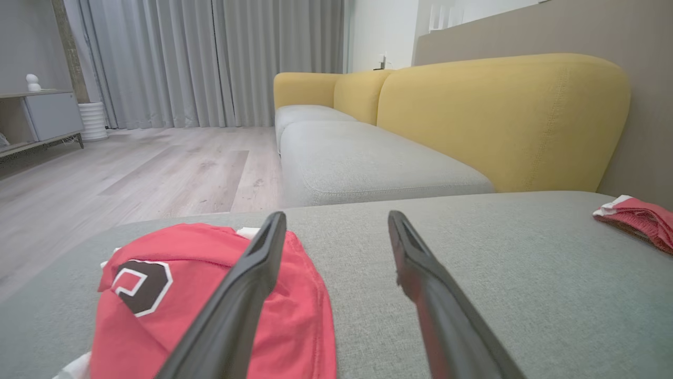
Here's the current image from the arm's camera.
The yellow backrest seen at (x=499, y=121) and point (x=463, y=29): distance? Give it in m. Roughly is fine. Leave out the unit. 0.84
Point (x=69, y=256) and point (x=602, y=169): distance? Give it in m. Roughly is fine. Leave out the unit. 1.19
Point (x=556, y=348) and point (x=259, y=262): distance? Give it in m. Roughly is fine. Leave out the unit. 0.25
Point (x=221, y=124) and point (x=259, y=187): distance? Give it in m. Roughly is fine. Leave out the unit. 2.33
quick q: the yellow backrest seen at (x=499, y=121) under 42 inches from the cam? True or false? True
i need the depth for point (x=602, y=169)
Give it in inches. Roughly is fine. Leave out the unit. 28
